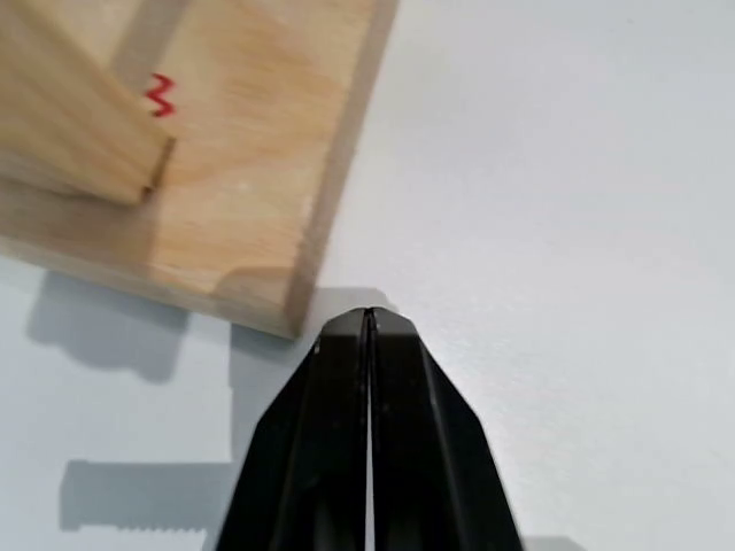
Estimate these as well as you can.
distance from camera to the point at (548, 474)?
a. 139 millimetres
b. 92 millimetres
-> b
How much distance separates the camera from the point at (22, 285)?
a. 60 millimetres
b. 106 millimetres
-> b
How much distance separates the camera from the point at (688, 534)?
a. 41 millimetres
b. 88 millimetres
c. 60 millimetres
-> b
how far away is the point at (292, 124) from the point at (55, 286)
a. 188 millimetres
b. 87 millimetres
-> b
The point at (600, 427) is how far from the camera?
a. 12 millimetres
b. 47 millimetres
c. 24 millimetres
d. 95 millimetres
-> d
distance camera the point at (292, 124)
a. 135 millimetres
b. 191 millimetres
c. 96 millimetres
-> c
